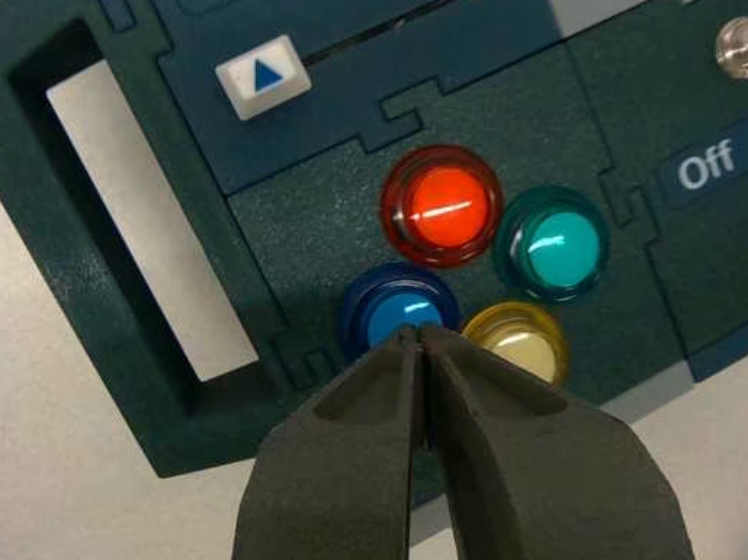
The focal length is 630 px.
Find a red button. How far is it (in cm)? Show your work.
Location: (436, 202)
Edge pixels: (420, 264), (459, 147)
Apparent span = sqrt((459 - 420)^2 + (264 - 147)^2) = 123 px
Physical span ≈ 3.2 cm
Depth = focal length * physical span / apparent span = 630 * 3.2 / 123 = 16.4 cm
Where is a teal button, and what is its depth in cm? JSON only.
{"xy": [555, 247], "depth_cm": 16.6}
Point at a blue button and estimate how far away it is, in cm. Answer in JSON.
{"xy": [398, 309], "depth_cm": 16.0}
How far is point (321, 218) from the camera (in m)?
0.162
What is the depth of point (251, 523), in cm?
7.0
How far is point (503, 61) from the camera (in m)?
0.167
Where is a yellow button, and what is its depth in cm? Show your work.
Location: (516, 337)
Edge pixels: (481, 311), (568, 356)
Apparent span = sqrt((568 - 481)^2 + (356 - 311)^2) = 98 px
Physical span ≈ 2.8 cm
Depth = focal length * physical span / apparent span = 630 * 2.8 / 98 = 18.0 cm
